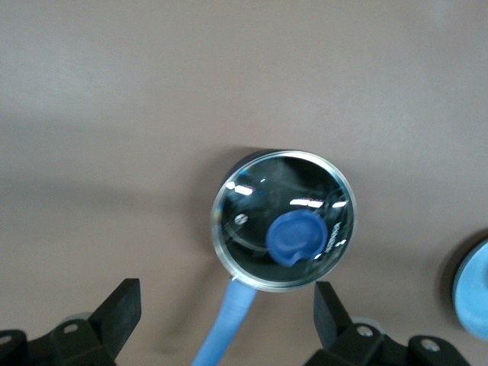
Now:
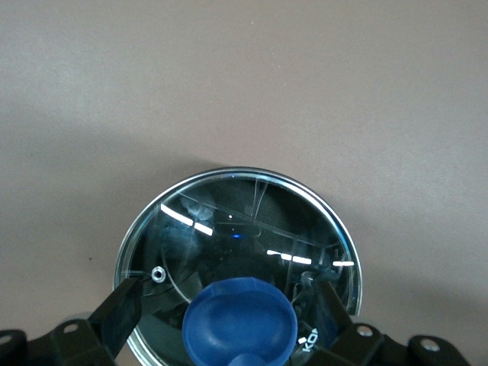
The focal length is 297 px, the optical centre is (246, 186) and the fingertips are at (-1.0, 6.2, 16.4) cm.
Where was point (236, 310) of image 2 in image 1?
[293, 229]
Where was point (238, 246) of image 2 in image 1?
[281, 199]
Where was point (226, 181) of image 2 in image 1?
[268, 160]
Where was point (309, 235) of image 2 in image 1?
[318, 187]
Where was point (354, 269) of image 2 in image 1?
[350, 205]
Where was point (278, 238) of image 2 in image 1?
[300, 190]
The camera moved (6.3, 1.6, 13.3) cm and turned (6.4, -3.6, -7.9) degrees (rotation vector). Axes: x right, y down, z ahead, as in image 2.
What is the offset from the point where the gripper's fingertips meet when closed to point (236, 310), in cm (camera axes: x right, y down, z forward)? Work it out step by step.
In image 1: (293, 229)
Lens distortion: small
With the camera's turn undone = (293, 229) rotated by (-6.4, 3.6, 7.9) degrees = (305, 272)
Parallax in x = 305 - 236 = 69 px
Pixels from centre = 305 - 246 = 59 px
Depth = (focal length * move right - pixels from centre * move ahead) / parallax = (297 * 6.3 - 59 * 13.3) / 69 = (1871.1 - 784.7) / 69 = 1086.4 / 69 = 15.7 cm
Right of the camera = (x - centre x) * depth / focal length = (236 - 246) * 15.7 / 297 = -0.5 cm
Down from the camera = (y - centre y) * depth / focal length = (310 - 186) * 15.7 / 297 = 6.6 cm
From the fingertips = (right, down, depth) - fingertips = (-0.5, 6.6, 15.7) - (-1.0, 6.2, 16.4) = (0.5, 0.4, -0.7) cm
Between the fingers? yes
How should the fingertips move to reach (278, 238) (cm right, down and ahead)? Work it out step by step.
In image 1: (300, 190)
Lens distortion: small
With the camera's turn undone = (300, 190) rotated by (-6.4, 3.6, 7.9) degrees = (317, 232)
Parallax in x = 317 - 278 = 39 px
Pixels from centre = 317 - 246 = 71 px
Depth = (focal length * move right - pixels from centre * move ahead) / parallax = (297 * 6.3 - 71 * 13.3) / 39 = (1871.1 - 944.3) / 39 = 926.8 / 39 = 23.8 cm
Right of the camera = (x - centre x) * depth / focal length = (278 - 246) * 23.8 / 297 = 2.6 cm
Down from the camera = (y - centre y) * depth / focal length = (238 - 186) * 23.8 / 297 = 4.2 cm
From the fingertips = (right, down, depth) - fingertips = (2.6, 4.2, 23.8) - (-1.0, 6.2, 16.4) = (3.6, -2.0, 7.4) cm
Between the fingers? no
